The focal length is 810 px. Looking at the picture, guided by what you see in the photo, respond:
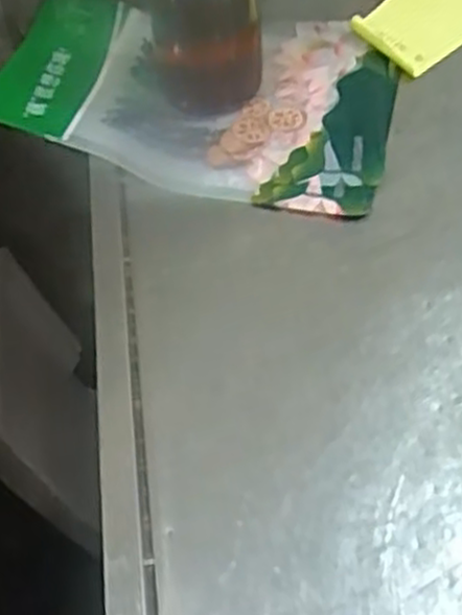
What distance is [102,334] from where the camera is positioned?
48.9cm

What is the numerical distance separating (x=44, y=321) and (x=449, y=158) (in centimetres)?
66.0

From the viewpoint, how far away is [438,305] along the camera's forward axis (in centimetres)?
52.0

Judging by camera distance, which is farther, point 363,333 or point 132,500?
point 363,333

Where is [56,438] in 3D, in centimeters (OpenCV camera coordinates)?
(-22.5, 16.9, 104.4)

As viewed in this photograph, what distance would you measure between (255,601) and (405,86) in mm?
425

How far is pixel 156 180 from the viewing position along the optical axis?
23.76 inches

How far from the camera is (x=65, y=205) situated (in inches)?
42.60

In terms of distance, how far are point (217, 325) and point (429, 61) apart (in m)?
0.31

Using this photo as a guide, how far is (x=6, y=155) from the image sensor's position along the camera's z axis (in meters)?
0.97

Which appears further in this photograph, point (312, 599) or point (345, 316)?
point (345, 316)

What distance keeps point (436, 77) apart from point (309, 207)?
18.1 centimetres

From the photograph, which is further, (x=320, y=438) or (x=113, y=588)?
(x=320, y=438)

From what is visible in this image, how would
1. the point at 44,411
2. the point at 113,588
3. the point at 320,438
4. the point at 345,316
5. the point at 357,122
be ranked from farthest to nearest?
1. the point at 44,411
2. the point at 357,122
3. the point at 345,316
4. the point at 320,438
5. the point at 113,588

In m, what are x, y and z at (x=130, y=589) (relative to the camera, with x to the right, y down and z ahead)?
(-0.050, 0.139, 0.397)

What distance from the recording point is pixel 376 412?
476mm

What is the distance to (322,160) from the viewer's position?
1.963ft

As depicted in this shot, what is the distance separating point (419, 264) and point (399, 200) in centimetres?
6.0

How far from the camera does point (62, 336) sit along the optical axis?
114.1 centimetres

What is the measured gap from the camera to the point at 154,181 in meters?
0.60

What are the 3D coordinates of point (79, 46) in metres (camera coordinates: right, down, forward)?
(-0.122, -0.211, 0.658)

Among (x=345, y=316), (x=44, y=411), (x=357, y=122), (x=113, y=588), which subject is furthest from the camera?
(x=44, y=411)

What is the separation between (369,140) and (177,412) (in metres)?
0.26
